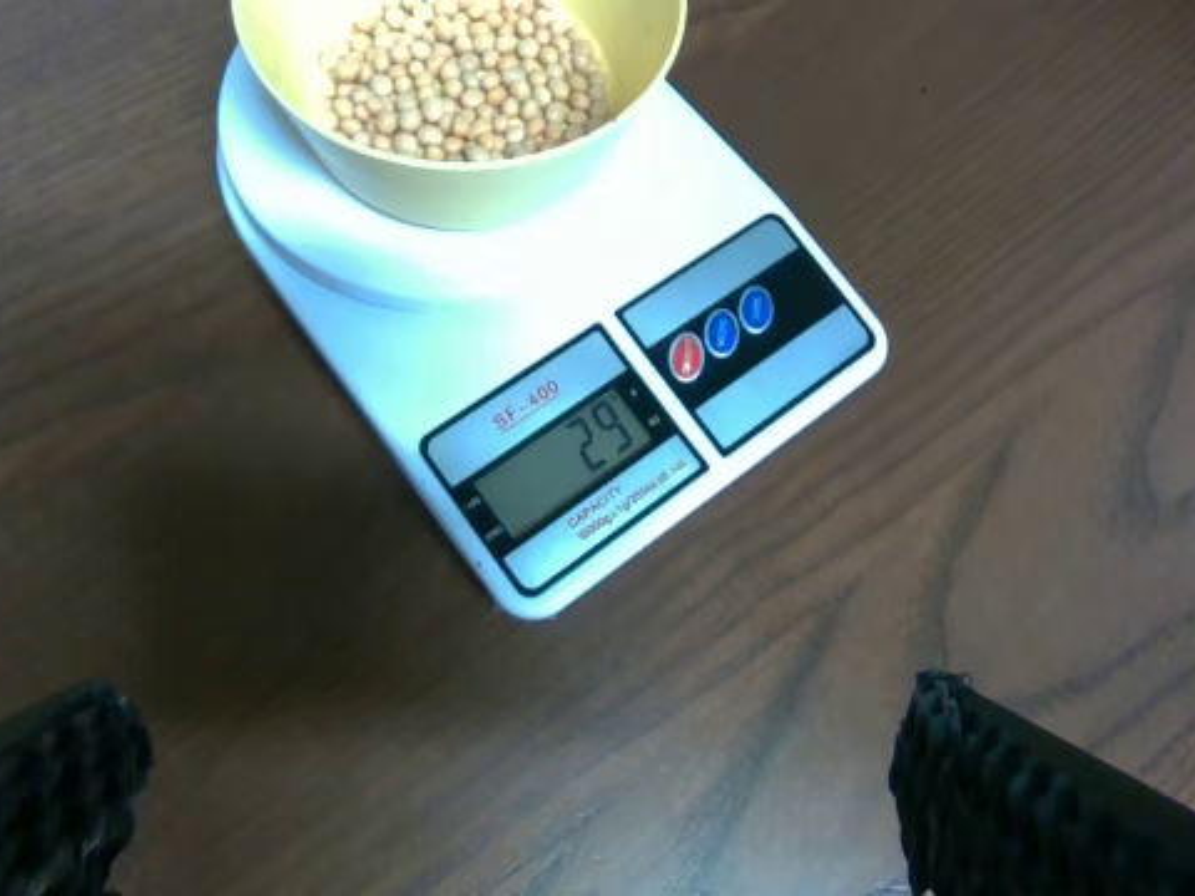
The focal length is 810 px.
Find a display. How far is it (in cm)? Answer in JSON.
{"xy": [596, 439], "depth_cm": 23.9}
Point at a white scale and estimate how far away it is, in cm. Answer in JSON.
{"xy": [583, 357], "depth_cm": 24.4}
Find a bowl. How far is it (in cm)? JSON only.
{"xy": [434, 195], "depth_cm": 20.9}
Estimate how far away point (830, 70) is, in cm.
31.5
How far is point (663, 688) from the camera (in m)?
0.233
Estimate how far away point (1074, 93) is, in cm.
31.8
